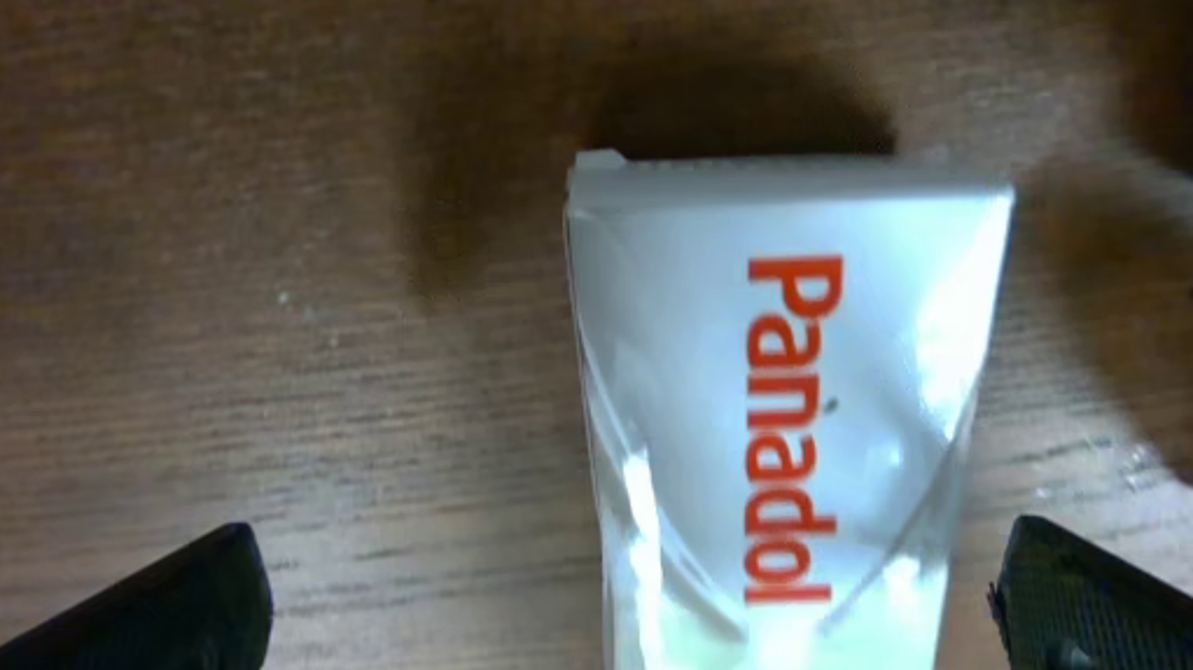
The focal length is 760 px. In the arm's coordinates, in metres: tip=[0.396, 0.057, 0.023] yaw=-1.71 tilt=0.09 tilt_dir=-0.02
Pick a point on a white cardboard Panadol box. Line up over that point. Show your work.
White cardboard Panadol box: at (785, 278)
Where the gripper would land: (632, 537)
Error right in the image: about 0.017 m
Error up in the image: about 0.036 m
Image right, in the arm's axes = (cos(yaw), sin(yaw)) = (cos(-1.71), sin(-1.71)) = (-0.139, -0.990)
Image up, in the arm's axes = (-sin(yaw), cos(yaw)) = (0.990, -0.139)
Move = error right * image right + error up * image up = 0.017 * (-0.139, -0.990) + 0.036 * (0.990, -0.139) = (0.033, -0.022) m
New position = tip + move = (0.396, 0.057) + (0.033, -0.022) = (0.429, 0.035) m
Length of the move = sqrt(0.033^2 + (-0.022)^2) = 0.040 m
Lined up before the move (within 0.02 m)? 0.040 >= 0.02, so no
